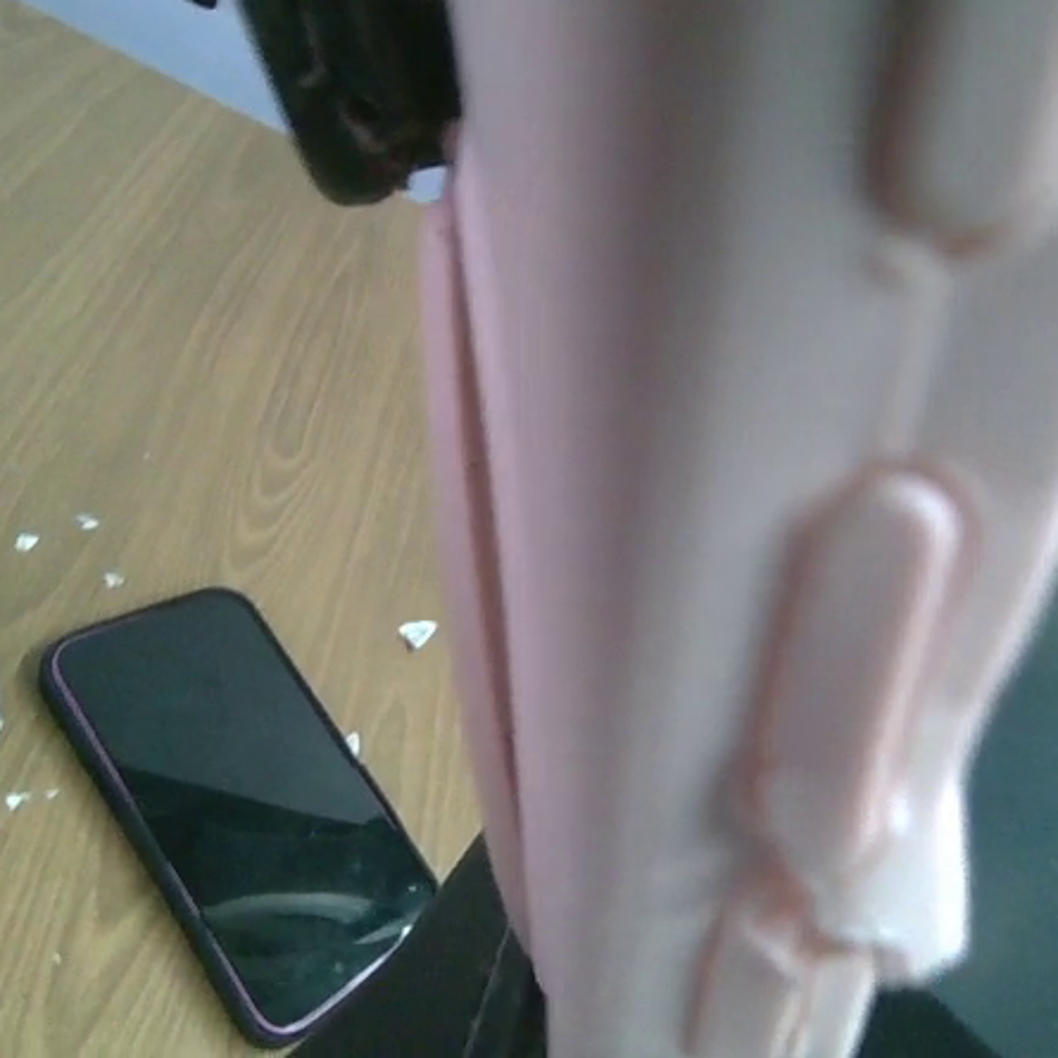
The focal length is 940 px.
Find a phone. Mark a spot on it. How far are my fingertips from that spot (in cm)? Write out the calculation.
Where the fingertips would meet: at (638, 831), depth: about 9.5 cm
Phone: at (284, 861), depth: about 30.3 cm
Ahead = object depth - fingertip depth = 30.3 - 9.5 = 20.8 cm
Right of the fingertips: about -11.4 cm
Down from the fingertips: about 8.5 cm
Straight-line distance = sqrt(ahead^2 + right^2 + down^2) = sqrt(20.8^2 + (-11.4)^2 + 8.5^2) = 25.2 cm
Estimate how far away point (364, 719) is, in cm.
36.2
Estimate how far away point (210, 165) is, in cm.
52.3
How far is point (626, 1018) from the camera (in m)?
0.062
